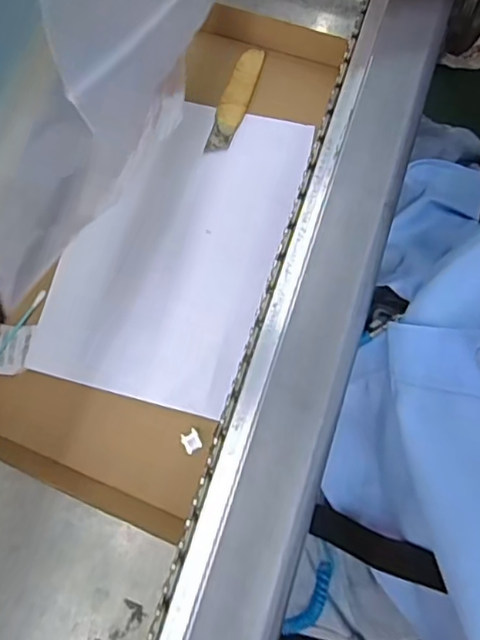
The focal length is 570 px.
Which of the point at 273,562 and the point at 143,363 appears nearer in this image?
the point at 273,562

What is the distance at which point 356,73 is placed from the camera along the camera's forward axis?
326 mm

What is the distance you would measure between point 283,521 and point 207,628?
2.10 inches

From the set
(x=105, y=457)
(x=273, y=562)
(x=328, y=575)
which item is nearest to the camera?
(x=273, y=562)

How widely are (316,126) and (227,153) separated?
0.241ft

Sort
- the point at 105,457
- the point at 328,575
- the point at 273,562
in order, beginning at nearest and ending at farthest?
the point at 273,562 < the point at 105,457 < the point at 328,575

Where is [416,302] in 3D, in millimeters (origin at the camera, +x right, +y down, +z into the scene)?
(90, -15, 315)

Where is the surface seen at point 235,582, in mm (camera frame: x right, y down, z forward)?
(-5, 108, 296)

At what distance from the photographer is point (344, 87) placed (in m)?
0.329

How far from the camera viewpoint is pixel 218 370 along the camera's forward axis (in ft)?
1.357

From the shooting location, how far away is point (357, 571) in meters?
0.482

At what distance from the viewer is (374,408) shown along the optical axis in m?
0.435

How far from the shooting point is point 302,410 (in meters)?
0.307

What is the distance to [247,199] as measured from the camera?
0.432 m

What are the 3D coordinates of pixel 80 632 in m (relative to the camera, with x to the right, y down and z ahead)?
(-0.102, 0.179, 0.404)

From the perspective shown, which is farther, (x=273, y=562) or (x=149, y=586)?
(x=149, y=586)

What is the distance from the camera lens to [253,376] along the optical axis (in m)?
0.311

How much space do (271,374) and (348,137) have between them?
5.44 inches

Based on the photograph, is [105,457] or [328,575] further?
[328,575]

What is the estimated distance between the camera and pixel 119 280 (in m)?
0.410

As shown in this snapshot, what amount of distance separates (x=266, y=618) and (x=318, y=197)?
0.643 feet

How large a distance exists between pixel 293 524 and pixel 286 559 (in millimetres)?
14

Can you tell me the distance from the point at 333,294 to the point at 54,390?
0.672ft
